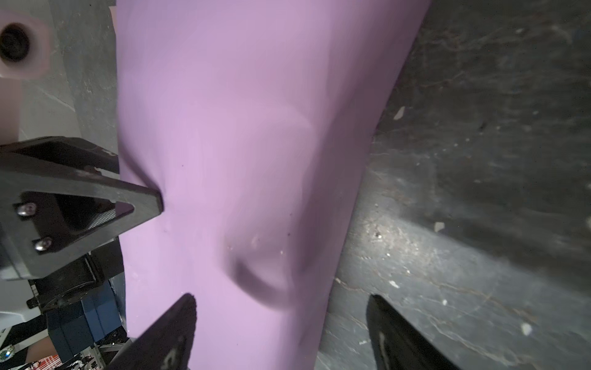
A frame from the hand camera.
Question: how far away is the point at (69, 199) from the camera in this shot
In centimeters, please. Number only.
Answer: 14.2

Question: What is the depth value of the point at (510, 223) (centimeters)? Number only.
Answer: 9.7

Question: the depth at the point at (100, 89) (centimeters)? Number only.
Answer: 34.8

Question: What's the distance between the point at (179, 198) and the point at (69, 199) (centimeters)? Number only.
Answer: 9.3

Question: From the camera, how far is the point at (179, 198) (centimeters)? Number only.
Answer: 11.6

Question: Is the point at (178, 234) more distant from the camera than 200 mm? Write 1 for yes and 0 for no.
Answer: 0

